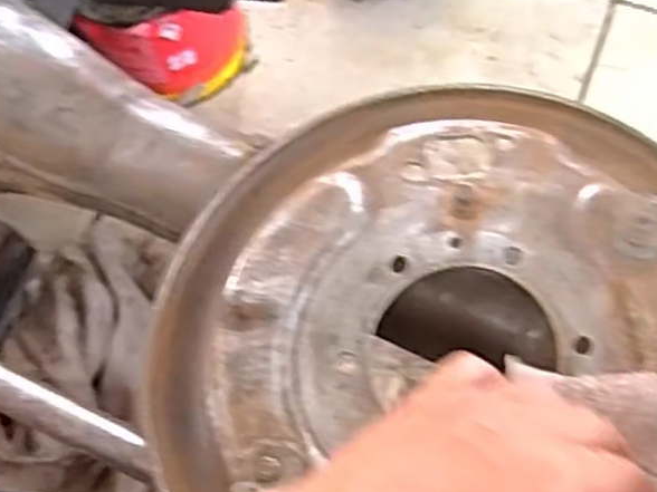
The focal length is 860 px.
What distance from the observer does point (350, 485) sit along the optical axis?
0.273m

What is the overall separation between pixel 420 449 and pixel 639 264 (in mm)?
187

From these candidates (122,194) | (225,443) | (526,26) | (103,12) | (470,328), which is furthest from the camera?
(526,26)

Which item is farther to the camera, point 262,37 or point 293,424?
point 262,37

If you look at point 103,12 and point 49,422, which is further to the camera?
point 103,12

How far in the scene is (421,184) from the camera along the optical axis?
0.448 metres

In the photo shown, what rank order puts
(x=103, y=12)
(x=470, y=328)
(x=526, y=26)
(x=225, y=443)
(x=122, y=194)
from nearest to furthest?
(x=225, y=443)
(x=470, y=328)
(x=122, y=194)
(x=103, y=12)
(x=526, y=26)

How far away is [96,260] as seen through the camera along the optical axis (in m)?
0.734

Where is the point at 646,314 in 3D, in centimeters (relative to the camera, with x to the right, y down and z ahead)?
(15.3, 3.3, 40.2)

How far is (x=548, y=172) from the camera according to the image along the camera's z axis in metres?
0.444

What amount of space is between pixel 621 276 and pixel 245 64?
1.908ft

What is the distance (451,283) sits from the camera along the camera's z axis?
45.7cm

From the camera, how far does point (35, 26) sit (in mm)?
526

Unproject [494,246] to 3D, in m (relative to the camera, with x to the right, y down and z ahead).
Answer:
(0.084, 0.000, 0.431)

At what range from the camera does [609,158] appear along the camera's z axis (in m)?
0.446

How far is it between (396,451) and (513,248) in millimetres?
176

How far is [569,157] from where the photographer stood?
1.469 feet

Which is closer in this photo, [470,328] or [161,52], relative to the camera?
[470,328]

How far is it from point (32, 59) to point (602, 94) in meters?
0.577

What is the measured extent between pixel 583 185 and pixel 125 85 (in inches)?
10.68

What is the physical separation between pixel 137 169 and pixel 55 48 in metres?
0.092

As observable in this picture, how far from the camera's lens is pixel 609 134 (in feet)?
1.495

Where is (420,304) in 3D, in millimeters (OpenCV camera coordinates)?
(49, 31, 456)
